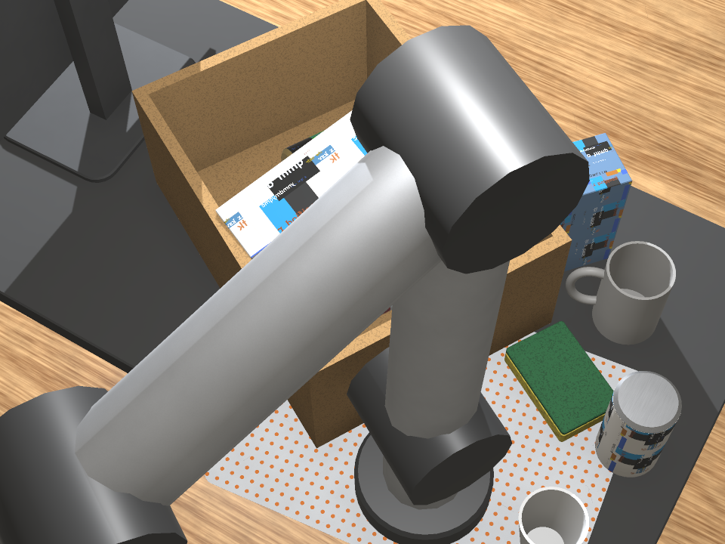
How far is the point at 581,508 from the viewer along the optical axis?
1155 mm

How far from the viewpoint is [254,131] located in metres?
1.458

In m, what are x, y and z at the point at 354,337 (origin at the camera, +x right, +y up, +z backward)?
(-0.005, -0.042, -0.784)

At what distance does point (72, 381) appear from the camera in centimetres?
237.7

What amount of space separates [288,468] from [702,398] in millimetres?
451

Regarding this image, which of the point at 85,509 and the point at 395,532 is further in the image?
the point at 395,532

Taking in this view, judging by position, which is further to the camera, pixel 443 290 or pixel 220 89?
pixel 220 89

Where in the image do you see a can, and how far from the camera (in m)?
[637, 423], 1.153 m

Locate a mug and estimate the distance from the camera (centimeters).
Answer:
(634, 278), 134.6 centimeters

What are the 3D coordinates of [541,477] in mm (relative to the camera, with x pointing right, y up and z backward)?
(186, -214, -1255)

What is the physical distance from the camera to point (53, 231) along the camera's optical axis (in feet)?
4.665

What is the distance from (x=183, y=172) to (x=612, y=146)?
1.490 feet

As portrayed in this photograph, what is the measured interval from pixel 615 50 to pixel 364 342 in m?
1.852

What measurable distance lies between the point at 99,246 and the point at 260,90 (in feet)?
0.859

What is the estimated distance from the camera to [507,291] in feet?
4.003

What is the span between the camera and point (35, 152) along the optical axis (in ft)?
4.831

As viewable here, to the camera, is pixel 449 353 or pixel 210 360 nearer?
pixel 210 360

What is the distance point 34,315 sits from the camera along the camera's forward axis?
1376 millimetres

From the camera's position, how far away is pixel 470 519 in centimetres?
119.8
